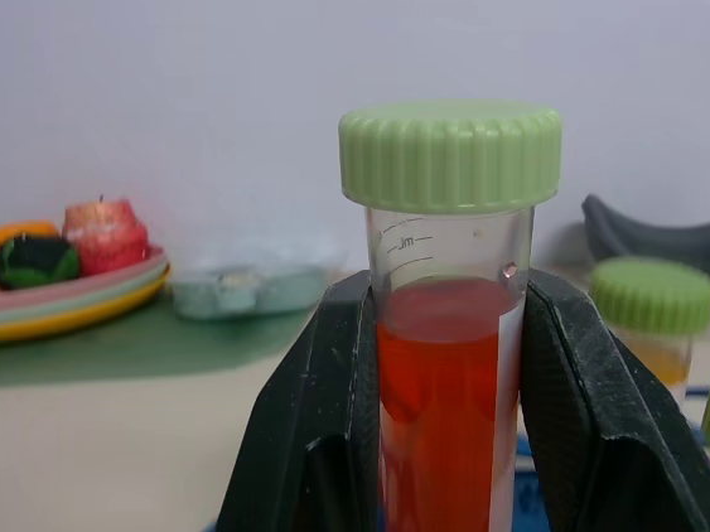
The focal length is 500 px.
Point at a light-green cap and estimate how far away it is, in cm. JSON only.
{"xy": [465, 156], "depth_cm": 6.6}
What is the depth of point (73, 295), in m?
0.403
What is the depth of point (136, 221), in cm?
51.0
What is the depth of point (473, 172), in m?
0.066
